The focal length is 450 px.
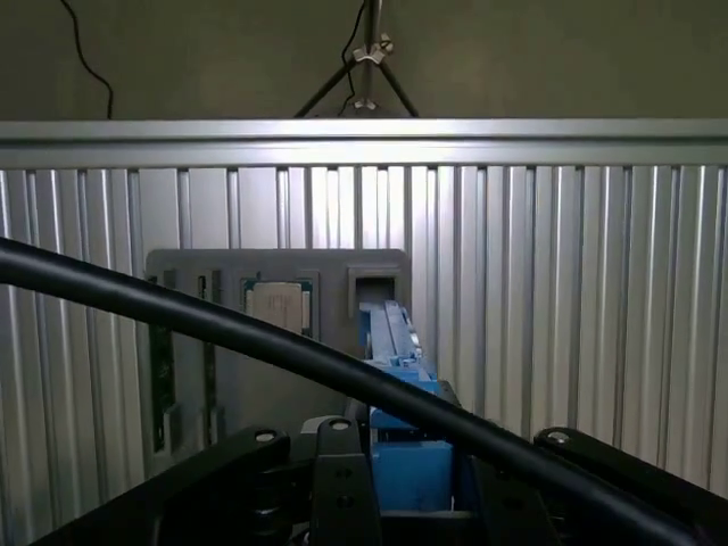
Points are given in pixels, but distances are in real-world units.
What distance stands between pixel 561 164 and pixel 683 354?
0.194 m

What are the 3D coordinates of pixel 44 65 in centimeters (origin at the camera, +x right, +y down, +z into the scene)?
(-82.2, -54.8, 114.1)

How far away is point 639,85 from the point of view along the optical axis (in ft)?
3.972

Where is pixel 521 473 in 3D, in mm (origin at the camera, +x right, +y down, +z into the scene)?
(29, 36, 81)

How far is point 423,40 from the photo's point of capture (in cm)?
117.9

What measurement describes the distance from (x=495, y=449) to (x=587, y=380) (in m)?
0.342

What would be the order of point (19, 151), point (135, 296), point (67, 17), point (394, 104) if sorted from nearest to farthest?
point (135, 296), point (19, 151), point (394, 104), point (67, 17)

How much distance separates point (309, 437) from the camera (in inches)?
4.43

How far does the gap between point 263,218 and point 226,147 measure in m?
0.064

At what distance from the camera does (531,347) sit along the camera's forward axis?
0.374m

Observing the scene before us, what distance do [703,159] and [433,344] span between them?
273mm

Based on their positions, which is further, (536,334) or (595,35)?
(595,35)

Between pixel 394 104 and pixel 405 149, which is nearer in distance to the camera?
pixel 405 149

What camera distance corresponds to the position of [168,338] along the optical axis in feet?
1.157

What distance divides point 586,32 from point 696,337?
3.739ft

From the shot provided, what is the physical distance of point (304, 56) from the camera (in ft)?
3.788

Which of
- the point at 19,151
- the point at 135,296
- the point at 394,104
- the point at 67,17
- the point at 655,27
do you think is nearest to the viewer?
the point at 135,296

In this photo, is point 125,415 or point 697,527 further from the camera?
point 125,415

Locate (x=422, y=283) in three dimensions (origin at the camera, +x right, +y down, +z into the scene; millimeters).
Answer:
(48, 5, 366)

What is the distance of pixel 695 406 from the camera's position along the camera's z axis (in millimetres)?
381

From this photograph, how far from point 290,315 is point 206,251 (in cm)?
8.5

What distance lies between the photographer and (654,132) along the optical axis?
1.195 feet

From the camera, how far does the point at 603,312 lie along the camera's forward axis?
374mm
